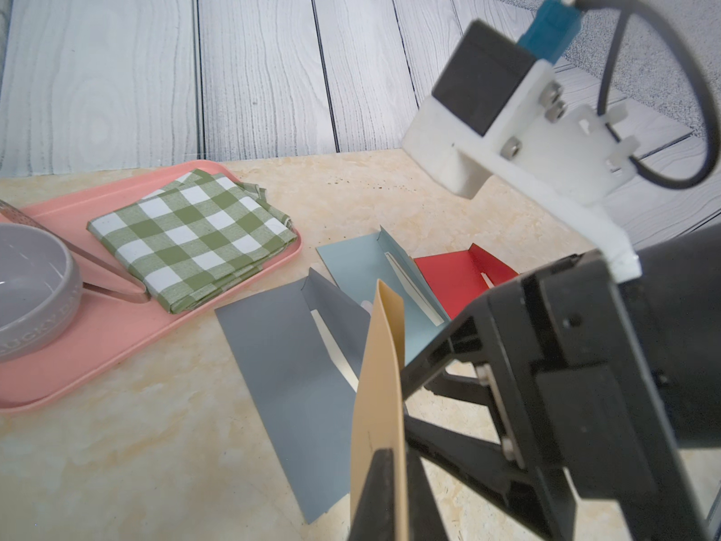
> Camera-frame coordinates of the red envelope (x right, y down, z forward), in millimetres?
[101, -21, 457]
